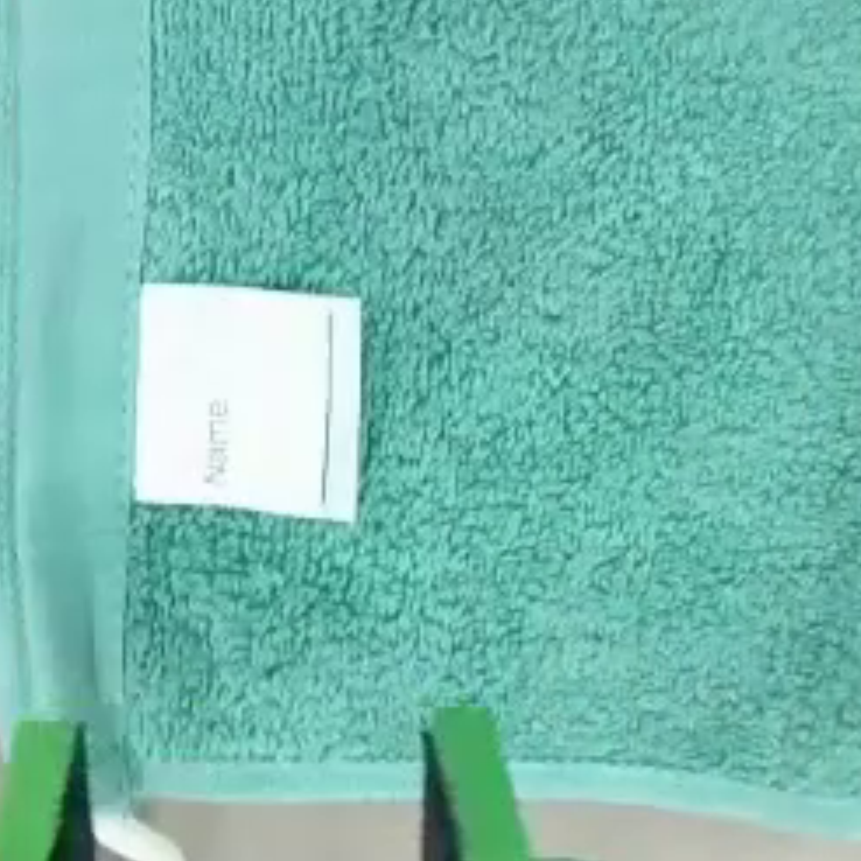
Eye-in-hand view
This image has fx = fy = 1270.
| the white label depth from viewpoint | 18.2 cm |
| the white label width, estimated | 3.2 cm |
